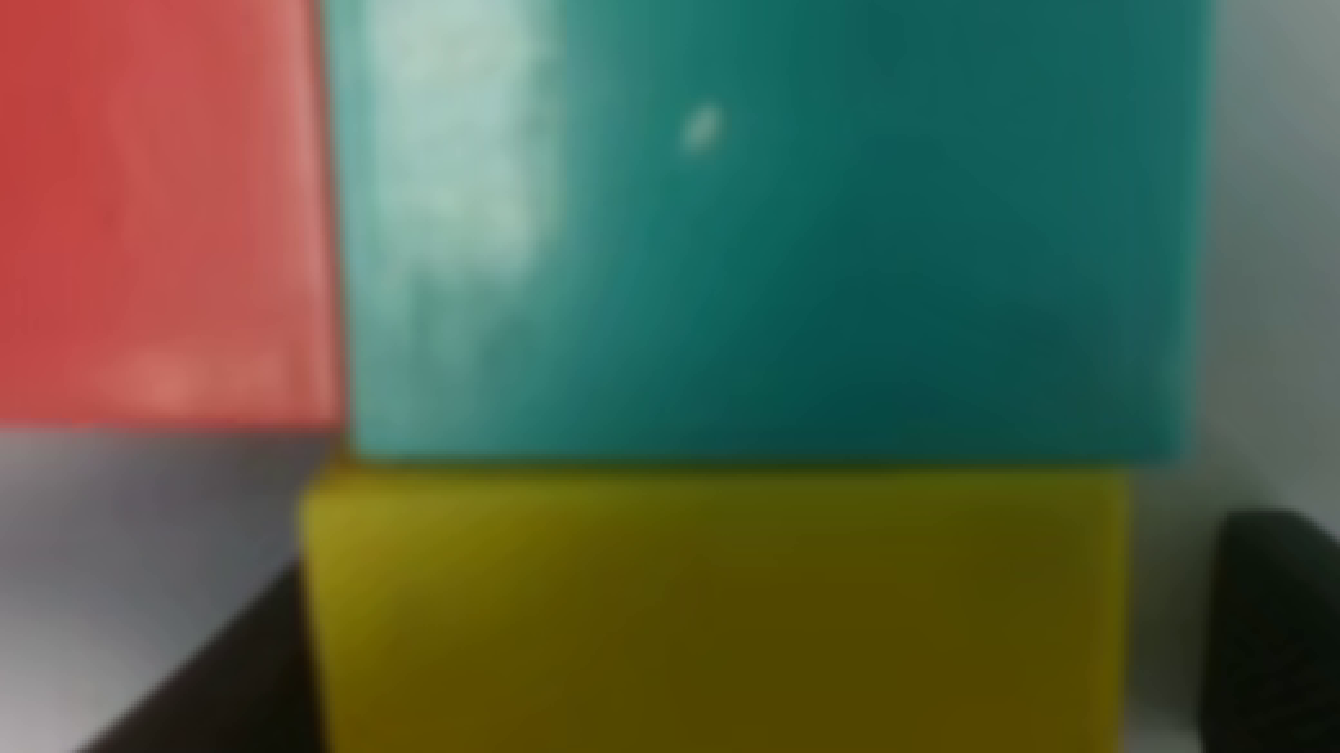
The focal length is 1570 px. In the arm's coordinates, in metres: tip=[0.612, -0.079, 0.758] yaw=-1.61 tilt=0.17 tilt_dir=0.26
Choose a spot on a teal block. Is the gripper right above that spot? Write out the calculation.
Teal block: pixel (769, 21)
Going straight down, the gripper lands at: (769, 604)
Offset right in the picture: about -0.001 m
Offset up in the picture: about 0.048 m
Picture right, in the arm's axes = (cos(yaw), sin(yaw)) = (cos(-1.61), sin(-1.61)) = (-0.039, -0.999)
Picture up, in the arm's axes = (-sin(yaw), cos(yaw)) = (0.999, -0.039)
Move = offset right * picture right + offset up * picture up = -0.001 * (-0.039, -0.999) + 0.048 * (0.999, -0.039) = (0.048, -0.001) m
Goal = tip + move = (0.612, -0.079) + (0.048, -0.001) = (0.660, -0.080) m
Distance to move = sqrt(0.048^2 + (-0.001)^2) = 0.048 m
Lined up (within 0.02 m)? 0.048 >= 0.02, so no
